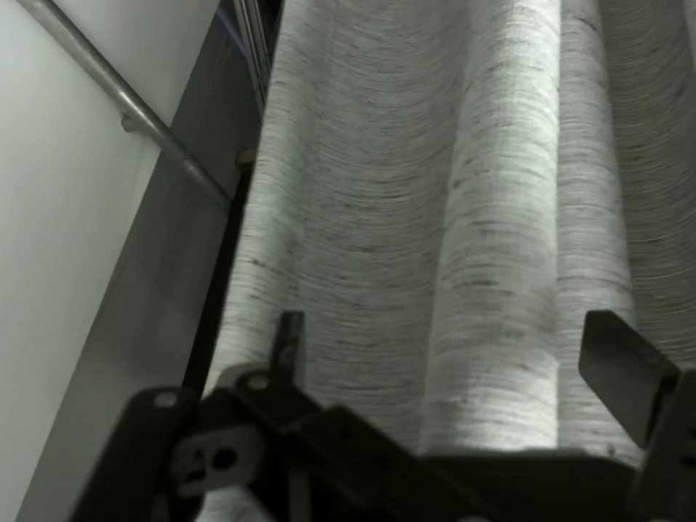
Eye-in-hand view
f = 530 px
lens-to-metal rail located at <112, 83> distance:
1016 millimetres
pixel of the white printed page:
white printed page not visible
